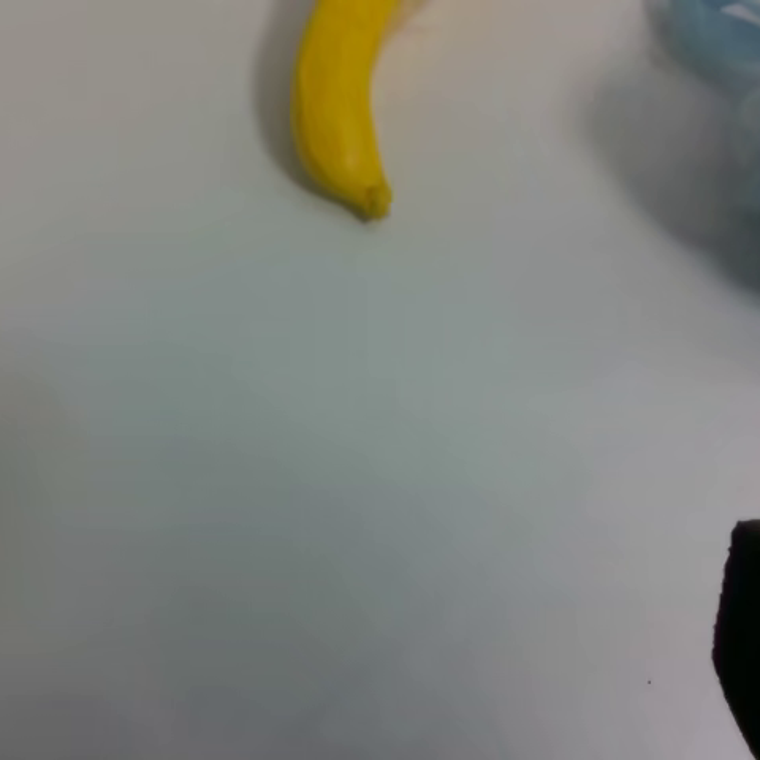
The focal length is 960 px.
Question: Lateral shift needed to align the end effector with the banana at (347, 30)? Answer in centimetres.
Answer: Right 2.0 cm.

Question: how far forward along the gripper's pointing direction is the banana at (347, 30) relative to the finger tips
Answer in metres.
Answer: 0.294 m.

